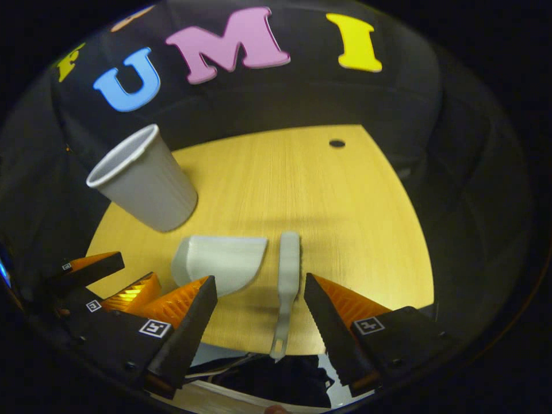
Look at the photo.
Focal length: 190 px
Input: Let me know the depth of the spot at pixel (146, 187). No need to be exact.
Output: 277mm.
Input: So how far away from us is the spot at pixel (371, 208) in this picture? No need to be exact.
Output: 372mm.
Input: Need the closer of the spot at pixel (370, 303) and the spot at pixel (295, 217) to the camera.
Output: The spot at pixel (370, 303).
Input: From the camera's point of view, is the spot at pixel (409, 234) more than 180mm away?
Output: Yes.
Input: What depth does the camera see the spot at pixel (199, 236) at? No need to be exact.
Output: 387mm.
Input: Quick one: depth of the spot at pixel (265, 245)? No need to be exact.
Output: 351mm.
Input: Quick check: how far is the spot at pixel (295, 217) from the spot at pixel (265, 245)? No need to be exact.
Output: 95mm.
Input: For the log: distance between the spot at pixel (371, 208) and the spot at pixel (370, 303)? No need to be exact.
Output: 327mm.
